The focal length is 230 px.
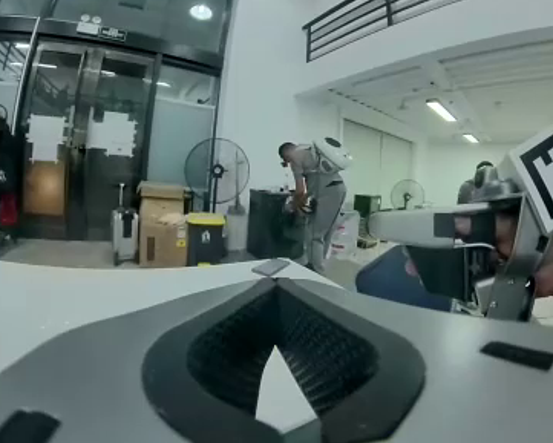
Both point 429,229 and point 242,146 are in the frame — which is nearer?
point 429,229

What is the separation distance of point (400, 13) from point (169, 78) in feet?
10.392

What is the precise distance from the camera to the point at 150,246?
7.188 feet

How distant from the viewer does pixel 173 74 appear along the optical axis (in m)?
2.588

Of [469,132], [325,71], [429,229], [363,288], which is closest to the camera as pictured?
[429,229]

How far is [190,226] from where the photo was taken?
232.6cm

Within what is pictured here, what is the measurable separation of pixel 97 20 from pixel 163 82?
1.227 m

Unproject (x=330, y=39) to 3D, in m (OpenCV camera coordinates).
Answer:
(0.866, -2.745, 2.795)

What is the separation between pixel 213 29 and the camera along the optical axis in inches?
106.64

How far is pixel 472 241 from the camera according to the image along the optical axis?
0.513ft

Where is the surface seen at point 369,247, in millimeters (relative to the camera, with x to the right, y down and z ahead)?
(1725, 524, 4245)

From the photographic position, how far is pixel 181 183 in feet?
9.962

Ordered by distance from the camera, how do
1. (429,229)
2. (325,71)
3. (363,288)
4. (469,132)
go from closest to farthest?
(429,229) < (363,288) < (325,71) < (469,132)

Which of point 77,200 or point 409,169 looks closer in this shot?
point 77,200

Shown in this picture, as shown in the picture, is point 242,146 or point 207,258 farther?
point 242,146

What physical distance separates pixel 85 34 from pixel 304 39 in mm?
3351

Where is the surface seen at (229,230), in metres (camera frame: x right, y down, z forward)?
(-0.624, 0.131, 3.069)

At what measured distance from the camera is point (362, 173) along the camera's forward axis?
179.78 inches

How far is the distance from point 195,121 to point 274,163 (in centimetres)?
131.1

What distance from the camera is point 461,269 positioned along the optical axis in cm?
18.0

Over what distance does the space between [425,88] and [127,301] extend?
4182 millimetres

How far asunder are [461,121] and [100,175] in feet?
21.418

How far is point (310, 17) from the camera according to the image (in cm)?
308.2
